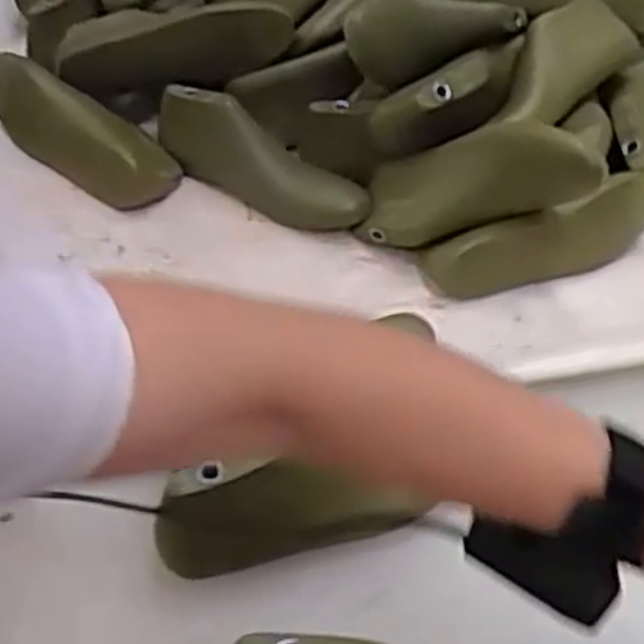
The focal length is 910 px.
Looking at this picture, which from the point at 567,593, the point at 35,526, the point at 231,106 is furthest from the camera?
the point at 231,106

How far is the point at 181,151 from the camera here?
2.819 feet

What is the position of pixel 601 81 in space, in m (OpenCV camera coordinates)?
(0.265, -0.229, 0.881)

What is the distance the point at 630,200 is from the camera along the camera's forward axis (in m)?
0.829

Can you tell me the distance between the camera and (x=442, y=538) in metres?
0.583

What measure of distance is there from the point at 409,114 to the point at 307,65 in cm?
12.9

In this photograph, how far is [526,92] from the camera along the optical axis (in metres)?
0.895

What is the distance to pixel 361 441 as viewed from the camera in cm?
35.7

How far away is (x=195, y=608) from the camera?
0.604 metres

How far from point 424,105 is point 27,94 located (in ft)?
1.233

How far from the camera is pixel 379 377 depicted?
1.127ft

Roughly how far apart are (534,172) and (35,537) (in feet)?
1.565

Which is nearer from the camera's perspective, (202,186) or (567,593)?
(567,593)

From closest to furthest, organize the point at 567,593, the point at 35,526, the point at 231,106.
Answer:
the point at 567,593 → the point at 35,526 → the point at 231,106

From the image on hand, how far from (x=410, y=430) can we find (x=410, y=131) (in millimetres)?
528

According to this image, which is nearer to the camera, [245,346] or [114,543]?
[245,346]

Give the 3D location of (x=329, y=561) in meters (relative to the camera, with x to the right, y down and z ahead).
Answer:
(0.005, 0.160, 0.600)

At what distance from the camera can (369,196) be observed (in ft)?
2.744

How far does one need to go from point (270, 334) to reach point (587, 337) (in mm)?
482

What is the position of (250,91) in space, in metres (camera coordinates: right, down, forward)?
(-0.069, -0.221, 0.878)

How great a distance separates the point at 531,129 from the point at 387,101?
136 millimetres

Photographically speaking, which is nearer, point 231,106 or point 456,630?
point 456,630

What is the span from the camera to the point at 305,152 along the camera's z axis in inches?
35.83
